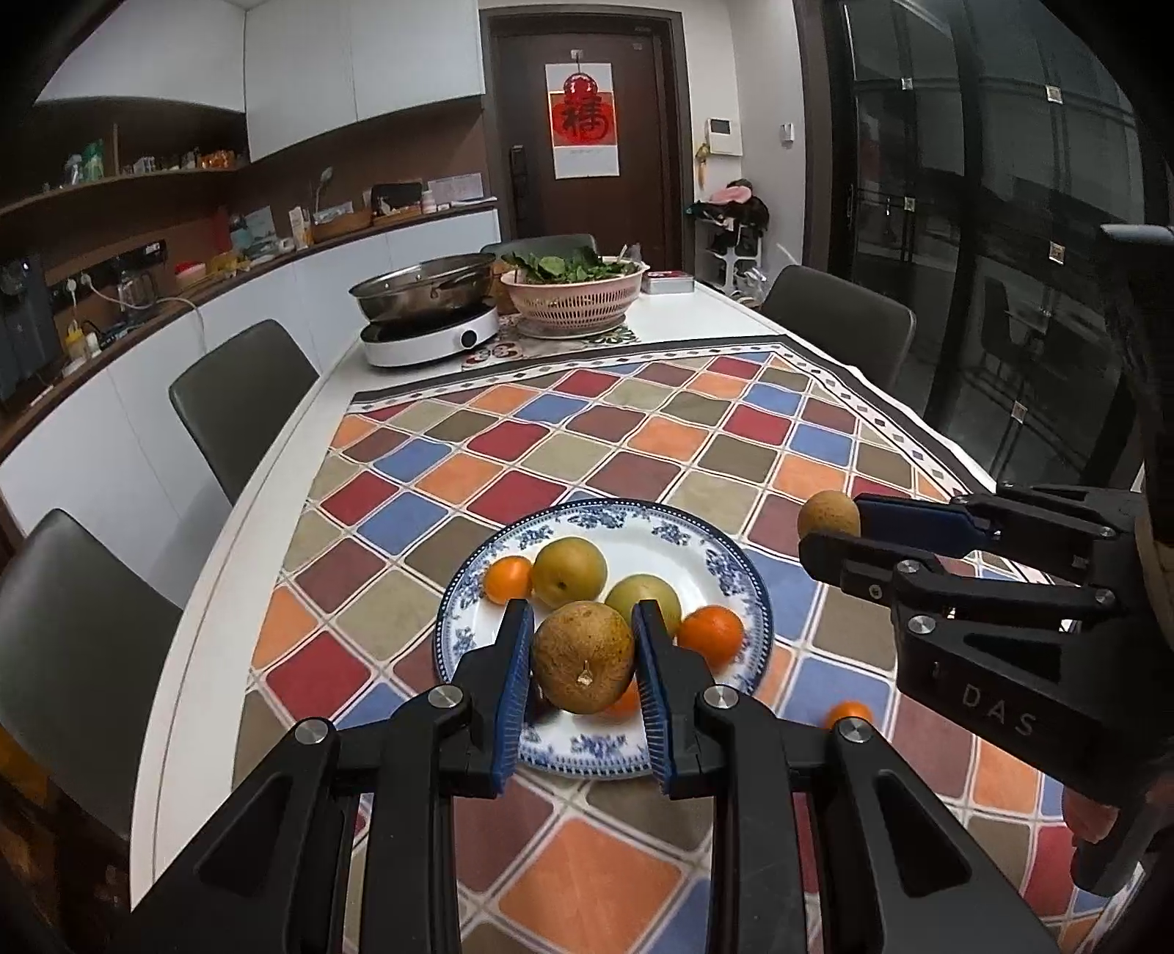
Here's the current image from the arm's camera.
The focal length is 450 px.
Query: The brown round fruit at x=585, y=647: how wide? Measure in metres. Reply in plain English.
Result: A gripper closing on the brown round fruit at x=585, y=647 needs an opening of about 0.025 m.
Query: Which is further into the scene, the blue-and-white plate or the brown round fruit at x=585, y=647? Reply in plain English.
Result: Seen from the camera, of the blue-and-white plate and the brown round fruit at x=585, y=647 the further one is the blue-and-white plate.
